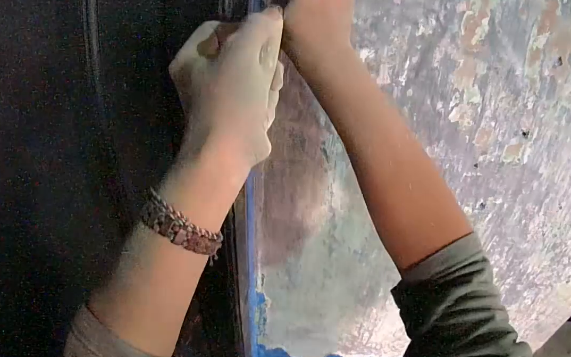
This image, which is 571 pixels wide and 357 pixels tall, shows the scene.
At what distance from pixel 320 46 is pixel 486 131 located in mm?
212

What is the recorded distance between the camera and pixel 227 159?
0.187m

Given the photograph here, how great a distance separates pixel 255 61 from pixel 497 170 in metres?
0.306

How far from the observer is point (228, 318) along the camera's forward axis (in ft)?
1.648

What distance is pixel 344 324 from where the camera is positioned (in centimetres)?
54.2

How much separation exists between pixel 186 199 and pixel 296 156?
0.764ft

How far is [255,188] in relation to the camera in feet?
1.423

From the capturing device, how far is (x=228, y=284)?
0.461m

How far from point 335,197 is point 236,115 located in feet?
0.835

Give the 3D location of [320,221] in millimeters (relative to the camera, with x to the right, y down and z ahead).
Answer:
(46, 58, 437)

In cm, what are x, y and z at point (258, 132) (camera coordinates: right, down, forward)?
(-1.6, -2.8, 20.1)

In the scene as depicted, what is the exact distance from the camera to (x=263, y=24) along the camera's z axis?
0.649ft

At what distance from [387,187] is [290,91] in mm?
168

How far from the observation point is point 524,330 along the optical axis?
1.422ft

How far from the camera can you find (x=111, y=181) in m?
0.202

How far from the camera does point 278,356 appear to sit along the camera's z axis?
66.9 centimetres

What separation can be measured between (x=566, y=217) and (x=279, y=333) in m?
0.554

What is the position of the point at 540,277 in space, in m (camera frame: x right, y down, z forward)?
(0.395, 0.145, 0.377)
